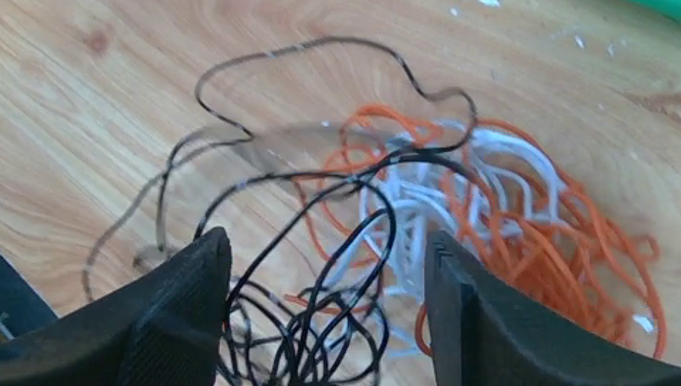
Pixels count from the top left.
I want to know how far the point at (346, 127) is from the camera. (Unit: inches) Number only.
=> 9.5
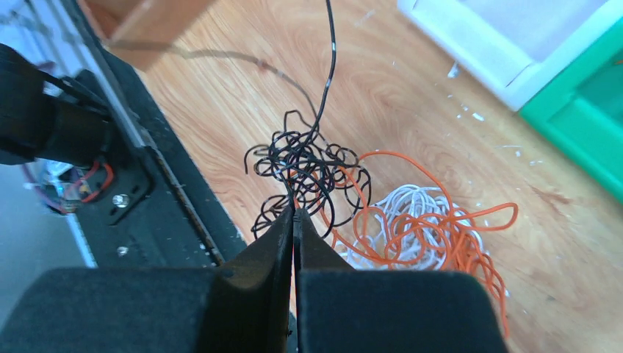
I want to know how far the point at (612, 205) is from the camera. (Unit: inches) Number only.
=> 8.0
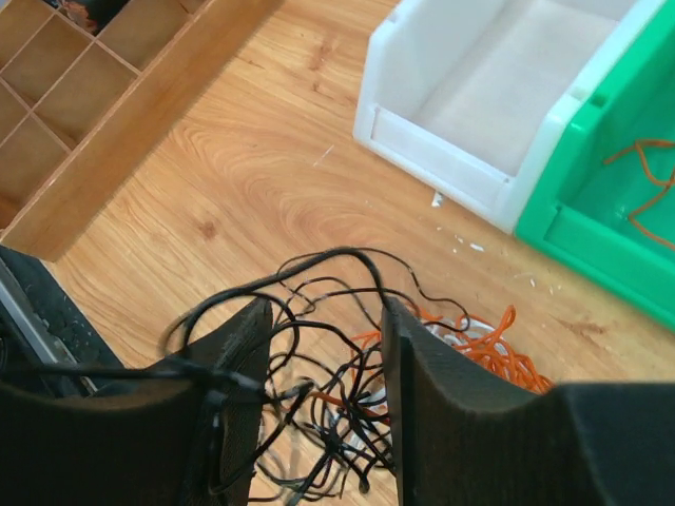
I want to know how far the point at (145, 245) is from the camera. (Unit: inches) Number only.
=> 14.5
